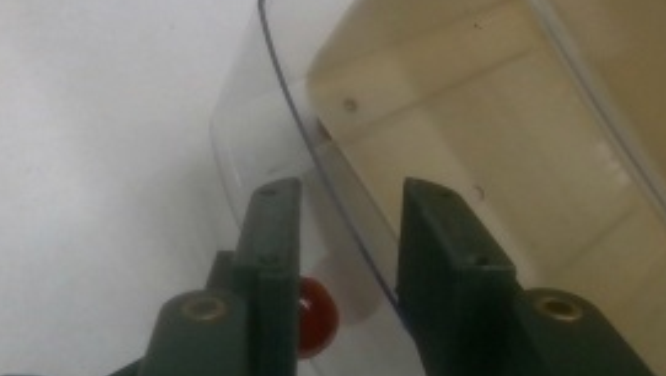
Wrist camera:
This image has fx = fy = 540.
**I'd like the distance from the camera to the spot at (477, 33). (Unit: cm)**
22.0

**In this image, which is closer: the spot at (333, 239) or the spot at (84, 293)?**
spot at (84, 293)

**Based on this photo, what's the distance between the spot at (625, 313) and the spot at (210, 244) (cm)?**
15.6

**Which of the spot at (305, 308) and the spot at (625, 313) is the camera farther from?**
spot at (625, 313)

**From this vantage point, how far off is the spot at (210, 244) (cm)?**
16.6

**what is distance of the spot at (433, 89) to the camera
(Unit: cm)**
20.2

